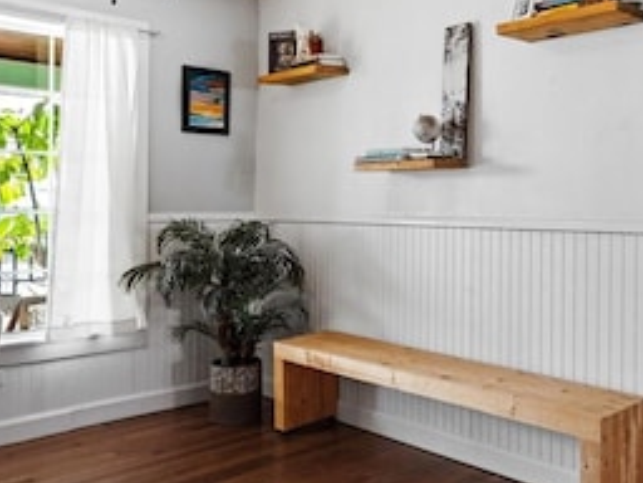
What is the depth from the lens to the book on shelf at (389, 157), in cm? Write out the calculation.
Edges: (355, 160), (432, 158)
Physical size across the view ~ 38.8 cm
Apparent size = sqrt((432 - 355)**2 + (160 - 158)**2) = 77 px
Focal length ~ 730 px
Depth = focal length * physical size / apparent size = 730 * 38.8 / 77 = 367.8 cm
